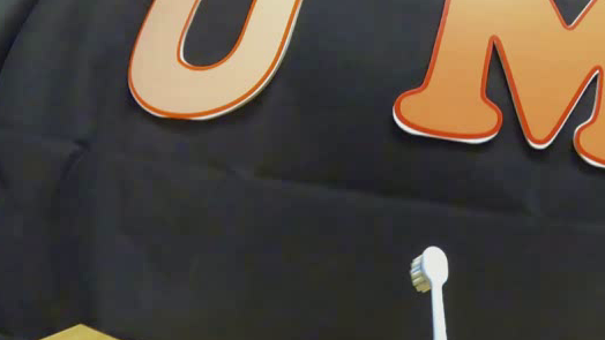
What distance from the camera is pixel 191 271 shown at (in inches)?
9.12

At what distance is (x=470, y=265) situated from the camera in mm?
176

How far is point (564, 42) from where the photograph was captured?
0.524ft

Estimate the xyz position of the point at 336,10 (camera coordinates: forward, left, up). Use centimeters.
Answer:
(19.4, -1.3, 10.3)

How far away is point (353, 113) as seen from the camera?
190 mm

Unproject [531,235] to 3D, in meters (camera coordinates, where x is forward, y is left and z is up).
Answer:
(0.168, -0.122, -0.040)

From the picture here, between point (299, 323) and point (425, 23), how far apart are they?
0.213 meters

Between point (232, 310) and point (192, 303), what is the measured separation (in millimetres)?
33

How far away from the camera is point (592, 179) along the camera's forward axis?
15.9cm

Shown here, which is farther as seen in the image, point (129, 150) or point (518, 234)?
point (129, 150)

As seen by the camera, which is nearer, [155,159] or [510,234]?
[510,234]

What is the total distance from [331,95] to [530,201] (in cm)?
12.5

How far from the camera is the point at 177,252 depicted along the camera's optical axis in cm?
23.4

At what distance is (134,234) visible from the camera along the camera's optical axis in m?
0.245

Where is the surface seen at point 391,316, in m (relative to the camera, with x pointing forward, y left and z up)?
(0.196, -0.048, -0.097)

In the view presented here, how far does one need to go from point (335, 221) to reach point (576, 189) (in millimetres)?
138

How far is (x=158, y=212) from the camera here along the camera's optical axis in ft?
0.778

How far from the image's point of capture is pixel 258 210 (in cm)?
21.2

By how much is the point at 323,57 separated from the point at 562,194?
158 millimetres

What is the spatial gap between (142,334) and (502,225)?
0.908 ft
